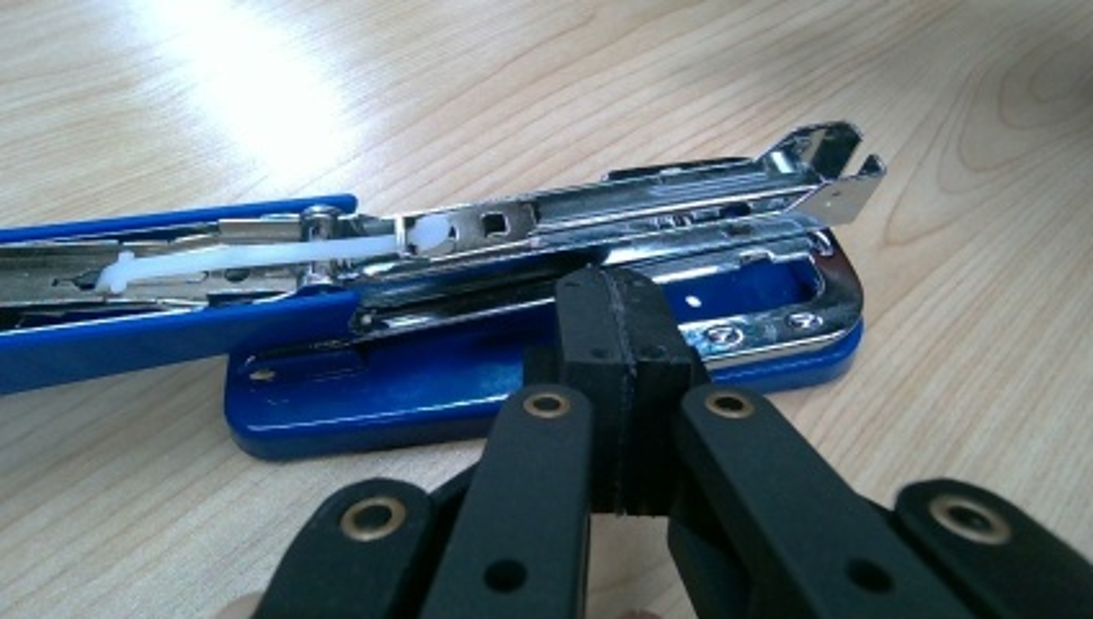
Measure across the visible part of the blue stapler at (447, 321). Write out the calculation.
Real size: about 4.3 cm
Opposite edges: (433, 209), (462, 436)
Size in pixels = sqrt((462 - 433)^2 + (436 - 209)^2) = 229 px
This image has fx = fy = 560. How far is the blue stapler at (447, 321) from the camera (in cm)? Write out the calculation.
Distance = focal length * real size / size in pixels = 560 * 4.3 / 229 = 10.5 cm
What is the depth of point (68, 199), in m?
0.143
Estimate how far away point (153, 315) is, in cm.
8.6
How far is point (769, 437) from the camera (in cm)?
6.5
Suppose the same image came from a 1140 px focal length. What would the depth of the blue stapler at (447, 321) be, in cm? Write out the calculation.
Distance = focal length * real size / size in pixels = 1140 * 4.3 / 229 = 21.4 cm
